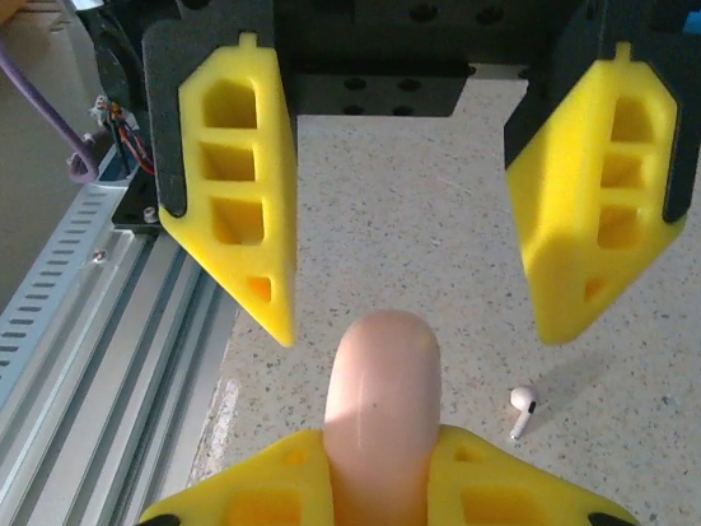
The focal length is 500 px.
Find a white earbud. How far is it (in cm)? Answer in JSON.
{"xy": [522, 396], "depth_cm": 29.3}
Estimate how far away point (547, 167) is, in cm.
12.5
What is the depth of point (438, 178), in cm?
43.4
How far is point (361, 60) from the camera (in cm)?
13.8
